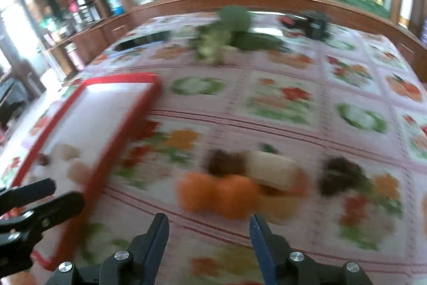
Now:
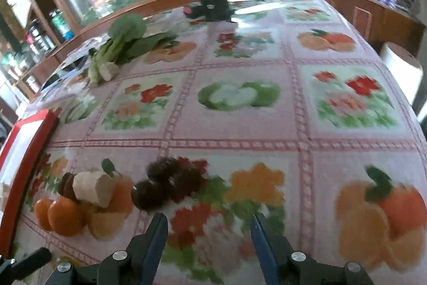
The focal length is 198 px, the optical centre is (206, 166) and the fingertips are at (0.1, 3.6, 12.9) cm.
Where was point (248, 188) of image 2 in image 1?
[383, 187]
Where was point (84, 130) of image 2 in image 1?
[219, 108]
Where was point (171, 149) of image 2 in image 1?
[332, 149]
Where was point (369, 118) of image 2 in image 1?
out of view
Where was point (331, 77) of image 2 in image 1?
[413, 121]
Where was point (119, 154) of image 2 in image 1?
[279, 142]
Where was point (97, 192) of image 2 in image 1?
[289, 176]
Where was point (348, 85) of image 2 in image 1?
[421, 130]
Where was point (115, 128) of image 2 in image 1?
[265, 115]
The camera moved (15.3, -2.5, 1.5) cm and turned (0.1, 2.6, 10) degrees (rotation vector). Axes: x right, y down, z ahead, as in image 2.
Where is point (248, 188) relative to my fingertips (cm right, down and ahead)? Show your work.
Match in image 1: (383, 187)
Lens distortion: too large to triangulate
Depth: about 14.0 cm
Right of the camera = (x - centre x) * depth / focal length = (248 - 206) * 14.0 / 198 = 3.0 cm
Down from the camera = (y - centre y) * depth / focal length = (188 - 166) * 14.0 / 198 = 1.6 cm
Offset = (right, down, depth) - fingertips = (3.0, 1.6, 14.0) - (0.1, 3.6, 12.9) = (2.9, -2.0, 1.1) cm
Between the fingers? no
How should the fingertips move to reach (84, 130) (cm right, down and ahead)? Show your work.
Match in image 1: (219, 108)
Lens distortion: too large to triangulate
Depth: about 22.7 cm
Right of the camera: about -16.4 cm
Down from the camera: about -4.8 cm
Offset = (right, down, depth) - fingertips = (-16.4, -4.8, 22.7) - (0.1, 3.6, 12.9) = (-16.5, -8.4, 9.8) cm
Between the fingers? no
